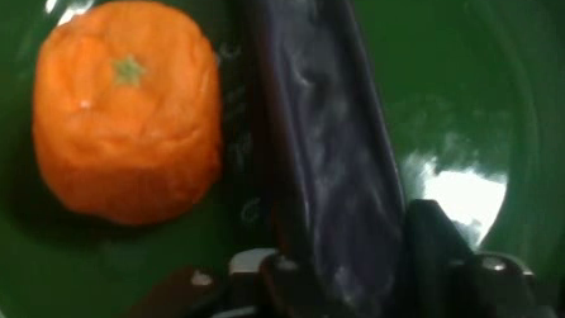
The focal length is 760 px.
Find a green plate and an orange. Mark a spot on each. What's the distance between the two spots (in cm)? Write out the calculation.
Green plate: pixel (512, 27), depth ≈ 25.9 cm
Orange: pixel (128, 112), depth ≈ 19.8 cm
Gap across the image ≈ 12.4 cm
Depth gap = 25.9 - 19.8 = 6.1 cm
Distance = √(gap across the image² + depth gap²) = √(12.4² + 6.1²) = 13.8 cm
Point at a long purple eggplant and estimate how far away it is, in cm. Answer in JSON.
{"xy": [316, 104], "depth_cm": 18.1}
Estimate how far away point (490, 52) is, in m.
0.26
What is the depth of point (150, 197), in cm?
20.8
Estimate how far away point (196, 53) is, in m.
0.21
